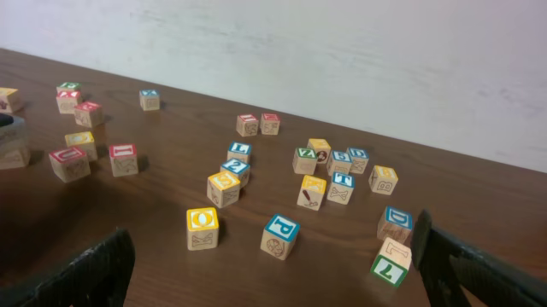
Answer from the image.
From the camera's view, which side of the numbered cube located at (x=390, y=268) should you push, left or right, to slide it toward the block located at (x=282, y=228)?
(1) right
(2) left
(1) right
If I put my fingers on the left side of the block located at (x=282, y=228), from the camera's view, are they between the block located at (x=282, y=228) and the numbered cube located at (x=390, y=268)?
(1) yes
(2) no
(2) no
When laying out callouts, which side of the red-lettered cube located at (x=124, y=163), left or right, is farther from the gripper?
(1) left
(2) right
(1) left
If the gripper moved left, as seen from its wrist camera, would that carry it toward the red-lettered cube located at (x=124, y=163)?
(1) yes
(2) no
(1) yes
